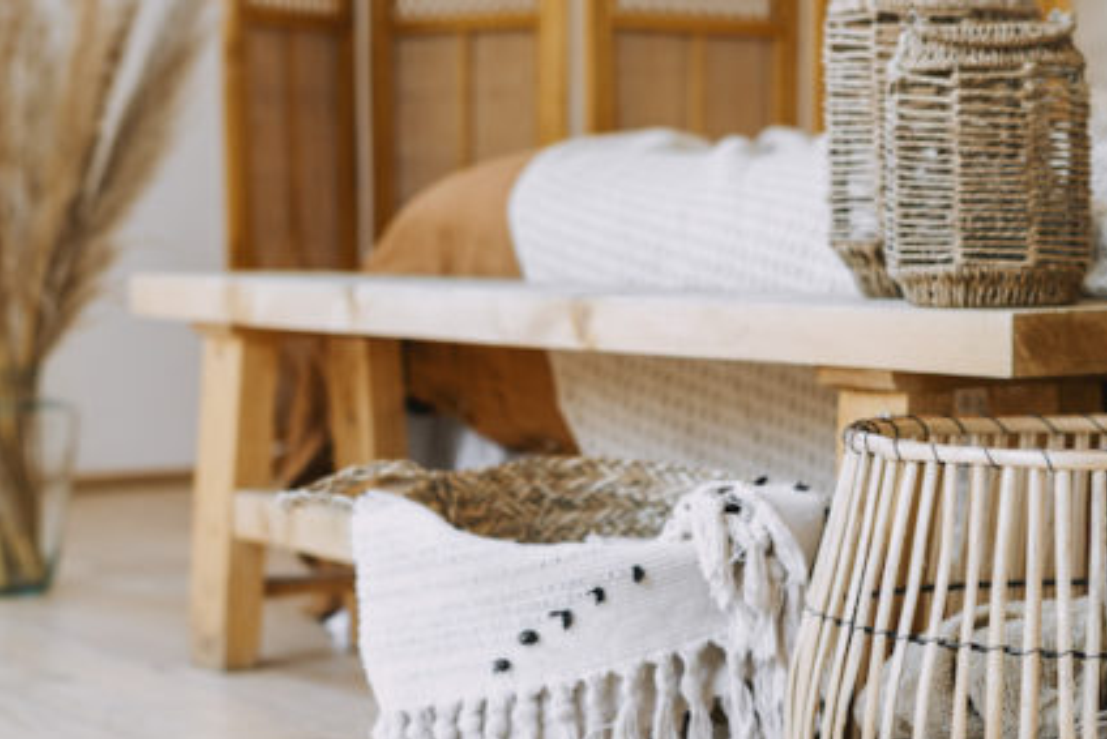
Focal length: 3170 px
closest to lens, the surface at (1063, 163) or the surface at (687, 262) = the surface at (1063, 163)
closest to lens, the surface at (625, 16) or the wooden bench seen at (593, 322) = the wooden bench seen at (593, 322)
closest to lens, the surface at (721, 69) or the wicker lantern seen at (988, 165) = the wicker lantern seen at (988, 165)
